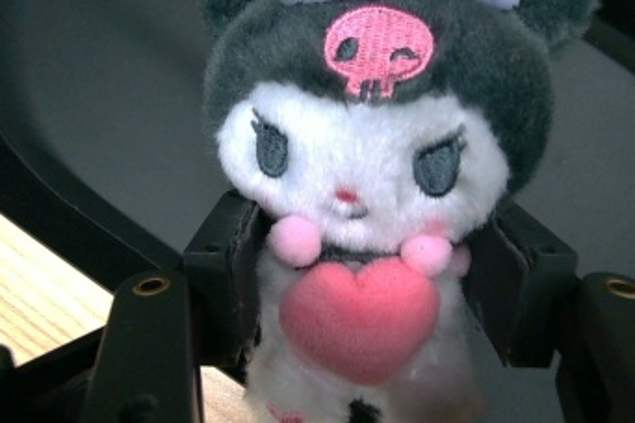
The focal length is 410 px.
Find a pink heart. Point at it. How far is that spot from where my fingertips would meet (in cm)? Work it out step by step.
Where the fingertips would meet: pixel (359, 223), depth ≈ 11.2 cm
Pink heart: pixel (357, 318), depth ≈ 7.2 cm
Forward = object depth − fingertip depth = 7.2 − 11.2 = -4.0 cm
Right of the fingertips ≈ -0.4 cm
Down from the fingertips ≈ 1.5 cm
Straight-line distance = √(forward² + right² + down²) = √((-4.0)² + (-0.4)² + 1.5²) = 4.3 cm
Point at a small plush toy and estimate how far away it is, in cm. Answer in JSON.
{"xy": [379, 95], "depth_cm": 6.6}
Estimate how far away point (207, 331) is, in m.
0.074
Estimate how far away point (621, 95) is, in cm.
13.6
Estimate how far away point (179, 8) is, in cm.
14.0
